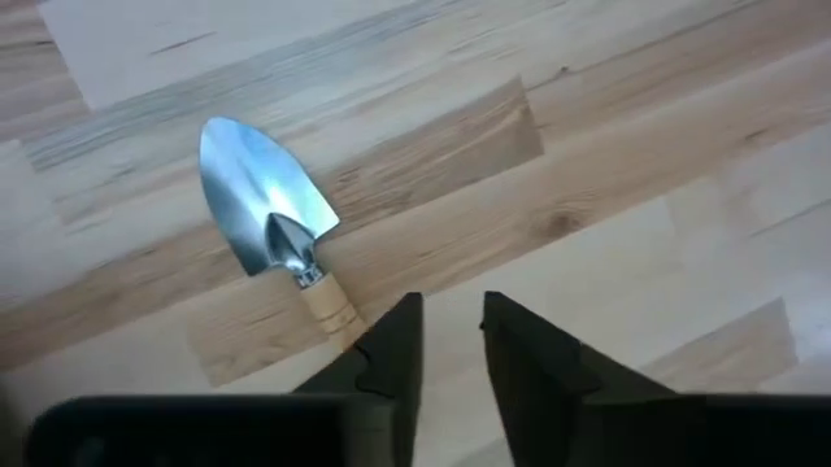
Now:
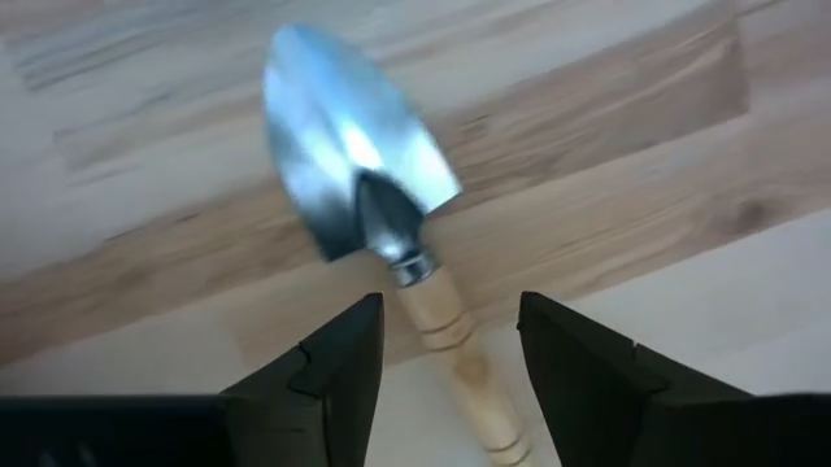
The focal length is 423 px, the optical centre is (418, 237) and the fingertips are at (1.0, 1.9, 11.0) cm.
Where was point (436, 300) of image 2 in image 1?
[325, 297]
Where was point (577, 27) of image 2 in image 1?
[414, 106]
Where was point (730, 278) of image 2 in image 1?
[552, 270]
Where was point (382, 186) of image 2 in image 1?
[283, 221]
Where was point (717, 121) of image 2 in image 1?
[522, 161]
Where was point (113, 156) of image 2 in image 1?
[94, 213]
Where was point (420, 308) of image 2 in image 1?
[315, 303]
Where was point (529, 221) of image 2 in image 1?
[395, 238]
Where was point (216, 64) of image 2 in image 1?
[166, 147]
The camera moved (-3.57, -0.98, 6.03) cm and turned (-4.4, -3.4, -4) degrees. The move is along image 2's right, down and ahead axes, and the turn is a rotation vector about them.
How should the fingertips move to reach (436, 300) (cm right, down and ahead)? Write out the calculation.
In image 1: (325, 297)
Lens distortion: small
With the camera's turn undone = (325, 297) rotated by (4.4, 3.4, 4) degrees = (349, 258)
Shift in x = 349 − 436 = -87 px
Pixels from centre = 349 − 418 = -69 px
Depth = (focal length × move right − pixels from centre × move ahead) ÷ shift = (423 × (-3.57) − (-69) × 6.03) ÷ (-87) = (-1510.11 − (-416.07)) ÷ (-87) = -1094.04 ÷ (-87) = 12.6 cm
Right of the camera = (x − centre x) × depth ÷ focal length = (436 − 418) × 12.6 ÷ 423 = 0.5 cm
Down from the camera = (y − centre y) × depth ÷ focal length = (300 − 237) × 12.6 ÷ 423 = 1.9 cm
From the fingertips = (right, down, depth) − fingertips = (0.5, 1.9, 12.6) − (1.0, 1.9, 11.0) = (-0.5, 0.0, 1.6) cm
Between the fingers? maybe
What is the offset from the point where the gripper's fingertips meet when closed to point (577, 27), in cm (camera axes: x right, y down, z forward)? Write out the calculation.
In image 1: (414, 106)
Lens distortion: small
With the camera's turn undone = (414, 106) rotated by (4.4, 3.4, 4) degrees = (450, 70)
Shift in x = 450 − 577 = -127 px
Pixels from centre = 450 − 418 = 32 px
Depth = (focal length × move right − pixels from centre × move ahead) ÷ shift = (423 × (-3.57) − 32 × 6.03) ÷ (-127) = (-1510.11 − 192.96) ÷ (-127) = -1703.07 ÷ (-127) = 13.4 cm
Right of the camera = (x − centre x) × depth ÷ focal length = (577 − 418) × 13.4 ÷ 423 = 5.0 cm
Down from the camera = (y − centre y) × depth ÷ focal length = (27 − 237) × 13.4 ÷ 423 = -6.7 cm
From the fingertips = (right, down, depth) − fingertips = (5.0, -6.7, 13.4) − (1.0, 1.9, 11.0) = (4.0, -8.6, 2.4) cm
Between the fingers? no
